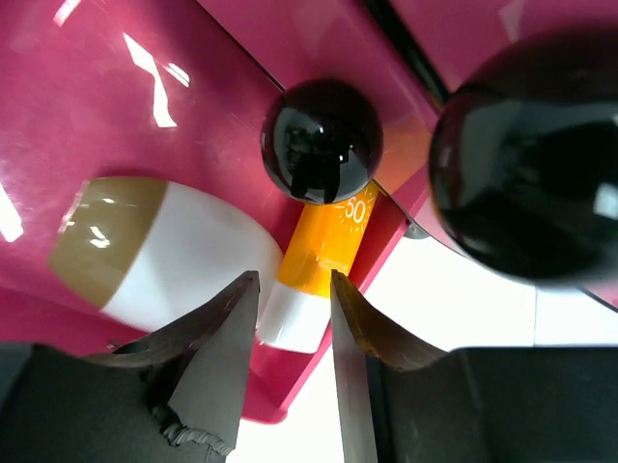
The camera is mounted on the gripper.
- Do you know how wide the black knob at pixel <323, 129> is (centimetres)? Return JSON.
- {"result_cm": 3.4}
